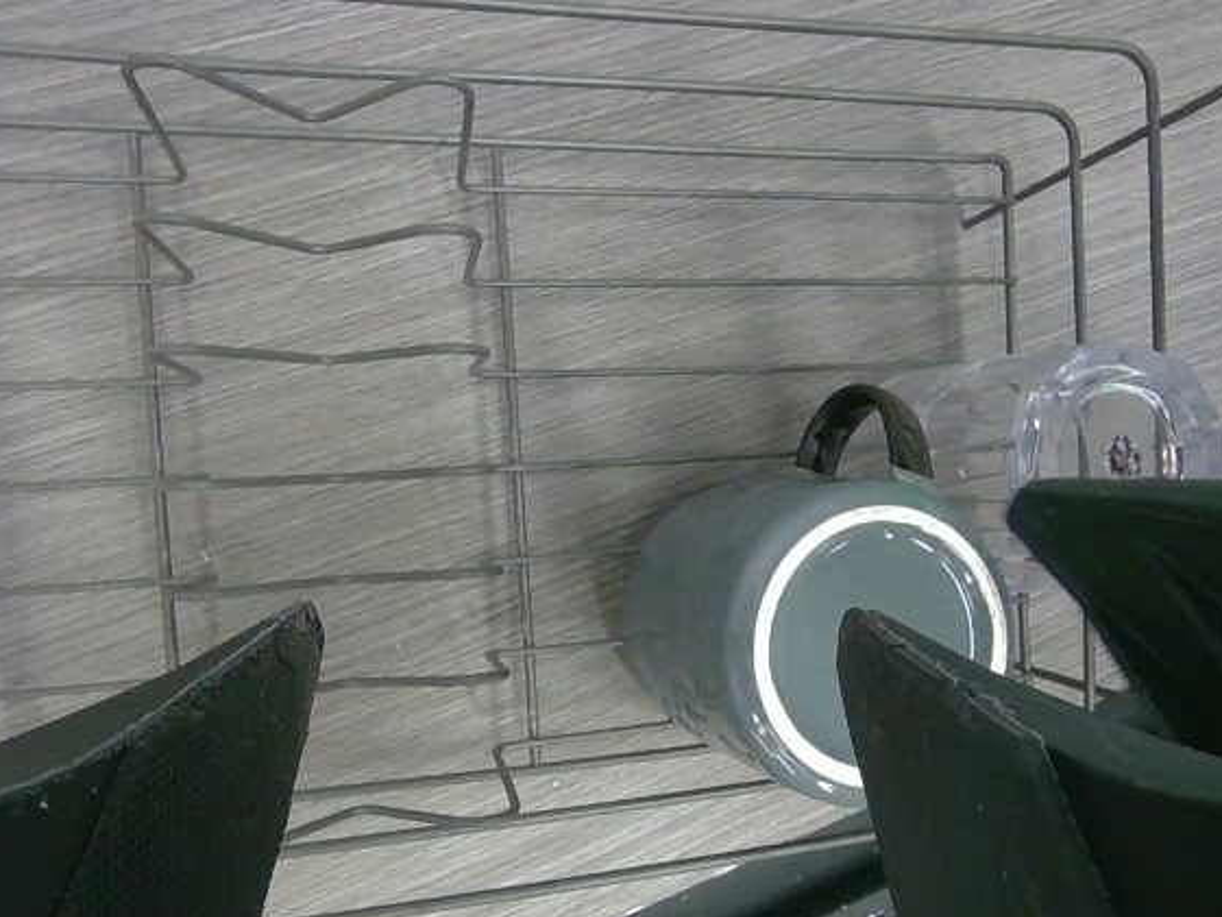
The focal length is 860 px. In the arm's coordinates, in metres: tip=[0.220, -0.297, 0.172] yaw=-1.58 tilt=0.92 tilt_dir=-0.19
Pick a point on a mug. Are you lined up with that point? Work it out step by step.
Mug: at (748, 576)
Going straight down, the gripper lands at: (489, 588)
Offset right in the picture ≈ 0.050 m
Offset up in the picture ≈ 0.007 m
Picture right, in the arm's axes = (cos(yaw), sin(yaw)) = (cos(-1.58), sin(-1.58)) = (-0.009, -1.000)
Picture up, in the arm's axes = (-sin(yaw), cos(yaw)) = (1.000, -0.009)
Move = offset right × picture right + offset up × picture up = 0.050 × (-0.009, -1.000) + 0.007 × (1.000, -0.009) = (0.007, -0.050) m
New position = tip + move = (0.220, -0.297) + (0.007, -0.050) = (0.227, -0.347) m
Length of the move = √(0.007² + (-0.050)²) = 0.050 m
Lined up (within 0.02 m)? 0.050 ≥ 0.02, so no
